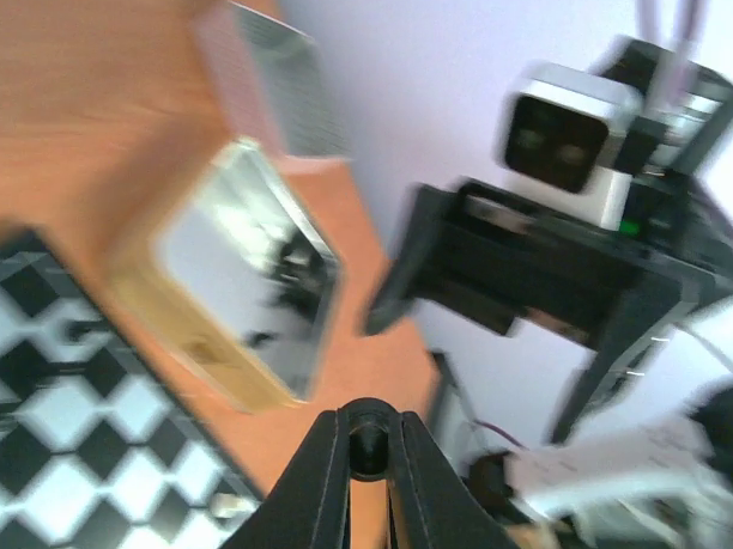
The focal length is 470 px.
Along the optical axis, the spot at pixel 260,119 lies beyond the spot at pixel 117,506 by 8.1 inches.
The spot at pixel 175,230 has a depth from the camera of 15.2 inches.
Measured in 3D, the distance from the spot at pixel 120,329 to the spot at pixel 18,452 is 3.5 inches.
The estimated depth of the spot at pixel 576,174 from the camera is 7.3 inches.
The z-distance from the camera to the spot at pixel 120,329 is 11.9 inches.
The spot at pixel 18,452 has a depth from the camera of 9.2 inches.
